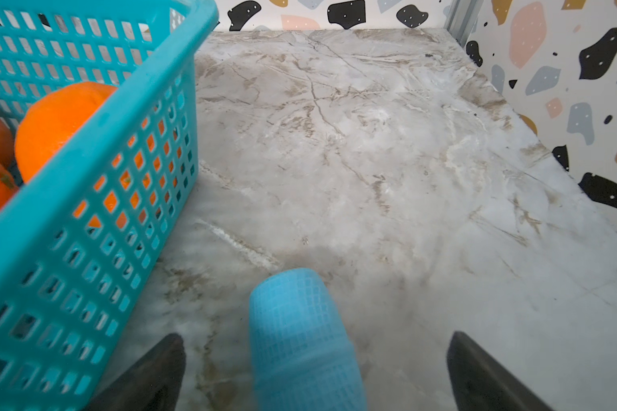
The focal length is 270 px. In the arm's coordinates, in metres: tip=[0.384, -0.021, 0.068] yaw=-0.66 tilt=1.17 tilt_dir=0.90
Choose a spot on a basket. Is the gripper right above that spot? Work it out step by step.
Basket: at (40, 287)
Spot straight below the gripper: (314, 375)
Error right in the image ~ -0.087 m
Error up in the image ~ 0.010 m
Image right, in the arm's axes = (cos(yaw), sin(yaw)) = (cos(-0.66), sin(-0.66)) = (0.790, -0.613)
Image up, in the arm's axes = (-sin(yaw), cos(yaw)) = (0.613, 0.790)
Move = error right * image right + error up * image up = -0.087 * (0.790, -0.613) + 0.010 * (0.613, 0.790) = (-0.063, 0.061) m
Goal = tip + move = (0.384, -0.021) + (-0.063, 0.061) = (0.321, 0.040) m
Length of the move = sqrt((-0.063)**2 + 0.061**2) = 0.088 m
Lined up (within 0.02 m)? 0.088 >= 0.02, so no
